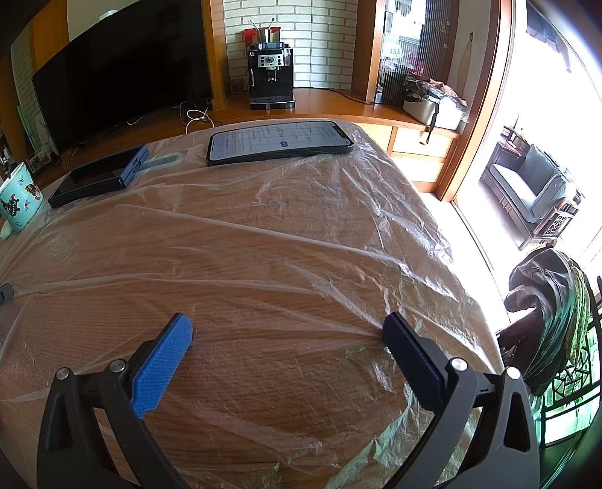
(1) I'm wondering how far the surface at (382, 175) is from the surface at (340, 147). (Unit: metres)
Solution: 0.051 m.
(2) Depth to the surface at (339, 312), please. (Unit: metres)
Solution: 0.118 m.
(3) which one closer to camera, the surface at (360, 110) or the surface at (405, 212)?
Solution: The surface at (405, 212).
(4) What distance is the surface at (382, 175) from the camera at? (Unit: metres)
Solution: 0.191 m.
